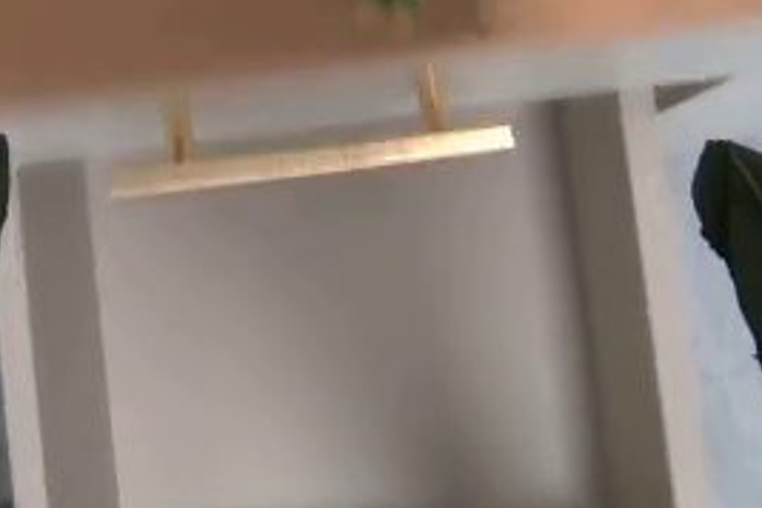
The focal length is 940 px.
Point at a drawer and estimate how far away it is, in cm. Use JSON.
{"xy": [355, 378], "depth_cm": 60.3}
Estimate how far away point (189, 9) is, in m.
0.206
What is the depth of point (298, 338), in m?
0.606
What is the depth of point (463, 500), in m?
0.599
